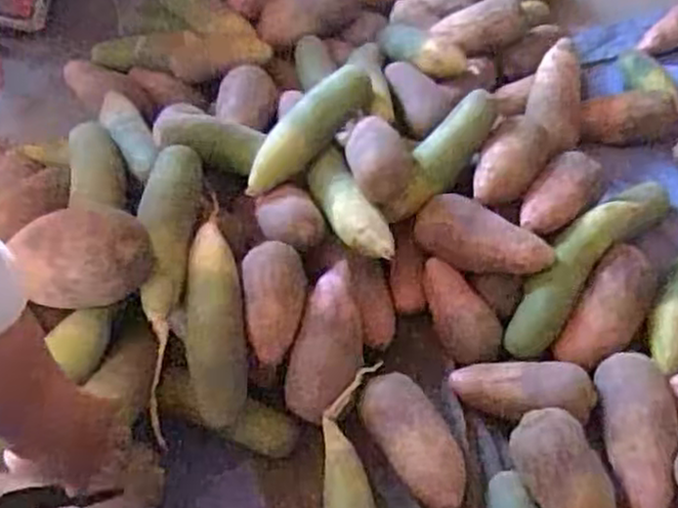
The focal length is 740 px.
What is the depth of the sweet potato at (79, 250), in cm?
70.0
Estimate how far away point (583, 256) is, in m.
0.832
